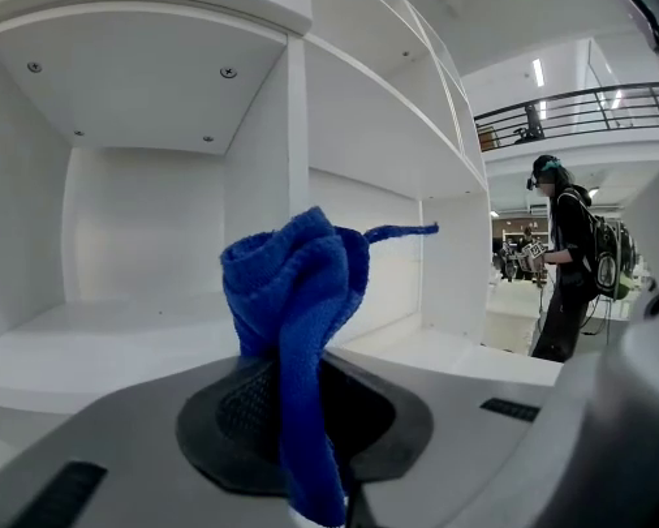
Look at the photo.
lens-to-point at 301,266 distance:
0.089m
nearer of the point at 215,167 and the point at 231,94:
the point at 231,94
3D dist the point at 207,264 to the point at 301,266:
0.259m
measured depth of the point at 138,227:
0.204m
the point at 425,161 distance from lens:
0.360m
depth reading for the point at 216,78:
0.115m
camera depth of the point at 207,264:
0.276m
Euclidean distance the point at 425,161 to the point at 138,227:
0.525m
